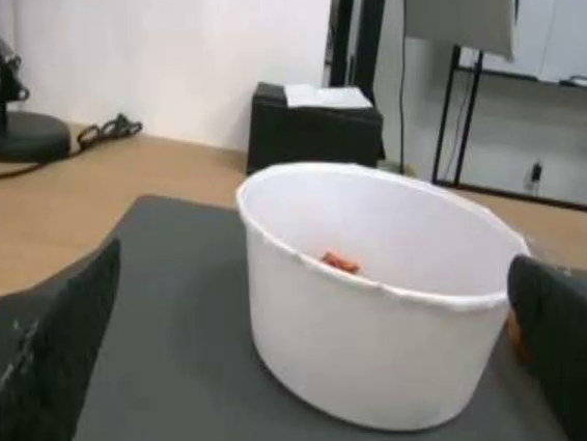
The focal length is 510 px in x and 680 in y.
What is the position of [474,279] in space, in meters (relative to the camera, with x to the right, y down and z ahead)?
(0.152, 0.038, 0.427)

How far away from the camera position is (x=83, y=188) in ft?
2.080

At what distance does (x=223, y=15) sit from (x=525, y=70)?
2304mm

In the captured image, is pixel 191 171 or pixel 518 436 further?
pixel 191 171

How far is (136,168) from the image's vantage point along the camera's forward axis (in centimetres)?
72.5

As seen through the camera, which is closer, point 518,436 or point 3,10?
point 518,436

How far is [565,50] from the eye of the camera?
2711 mm

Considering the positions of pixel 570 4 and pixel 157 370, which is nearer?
pixel 157 370

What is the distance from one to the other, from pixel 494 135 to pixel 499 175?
0.625 feet

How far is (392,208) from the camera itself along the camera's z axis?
0.496 meters

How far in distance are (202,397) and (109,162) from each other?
1.501ft

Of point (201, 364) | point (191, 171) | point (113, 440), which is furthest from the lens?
point (191, 171)

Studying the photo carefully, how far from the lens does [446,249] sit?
1.512ft

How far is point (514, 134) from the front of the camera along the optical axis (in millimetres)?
2979

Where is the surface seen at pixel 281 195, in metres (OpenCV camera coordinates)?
(-0.011, -0.017, 0.469)

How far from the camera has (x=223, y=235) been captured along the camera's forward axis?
576 millimetres

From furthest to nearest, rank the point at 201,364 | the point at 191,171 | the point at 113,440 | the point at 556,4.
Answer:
the point at 556,4 > the point at 191,171 > the point at 201,364 > the point at 113,440

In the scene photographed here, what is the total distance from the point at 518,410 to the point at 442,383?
9.7 cm

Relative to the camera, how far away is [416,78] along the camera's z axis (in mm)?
2865

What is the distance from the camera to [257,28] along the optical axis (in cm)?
87.1

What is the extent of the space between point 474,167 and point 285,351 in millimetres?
2904

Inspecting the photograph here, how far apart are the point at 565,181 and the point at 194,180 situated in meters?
2.914

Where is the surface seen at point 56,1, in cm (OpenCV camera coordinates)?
(-40.9, -28.2, 87.0)
